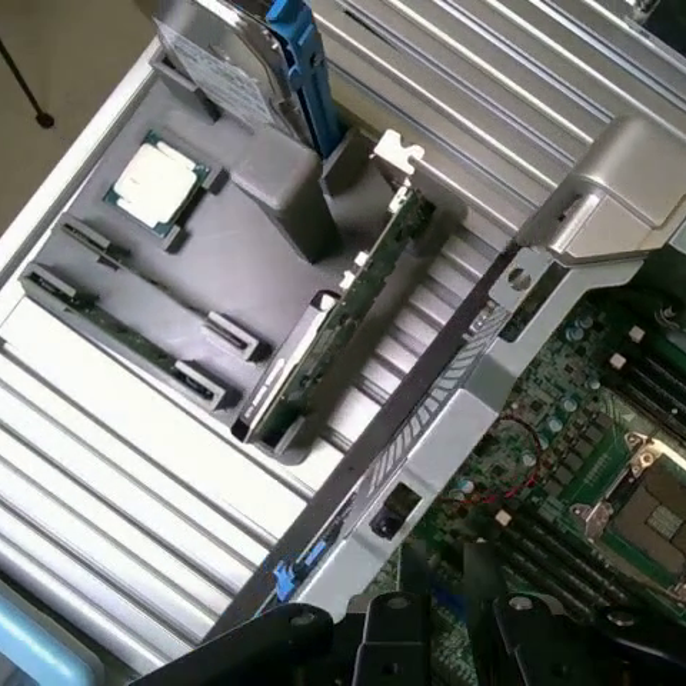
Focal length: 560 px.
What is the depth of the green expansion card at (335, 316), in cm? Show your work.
Real size ≈ 15.4 cm
Endpoints: (257, 439), (415, 192)
Apparent size = √((415 − 257)² + (439 − 192)²) = 293 px
Distance from the camera = focal length × real size / apparent size = 560 × 15.4 / 293 = 29.4 cm
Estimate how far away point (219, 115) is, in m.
0.36
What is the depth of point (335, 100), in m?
0.38
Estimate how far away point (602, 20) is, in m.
0.38
